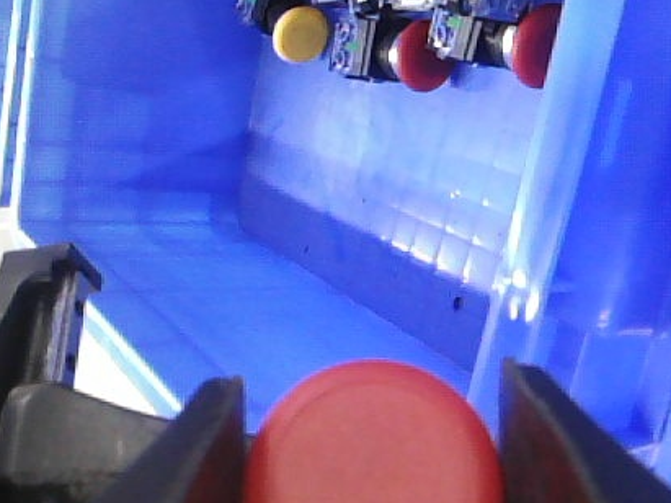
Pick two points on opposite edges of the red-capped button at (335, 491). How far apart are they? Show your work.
Actual size: about 3.3 cm
Endpoints: (245, 491), (502, 491)
Apparent size = 502 - 245 = 257 px
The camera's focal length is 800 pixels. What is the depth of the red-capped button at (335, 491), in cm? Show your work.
Depth = focal length * actual size / apparent size = 800 * 3.3 / 257 = 10.3 cm
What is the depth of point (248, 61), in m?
0.556
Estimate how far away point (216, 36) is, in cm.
53.4
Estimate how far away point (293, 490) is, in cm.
10.2
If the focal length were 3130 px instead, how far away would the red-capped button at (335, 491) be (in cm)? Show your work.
Depth = focal length * actual size / apparent size = 3130 * 3.3 / 257 = 40.2 cm
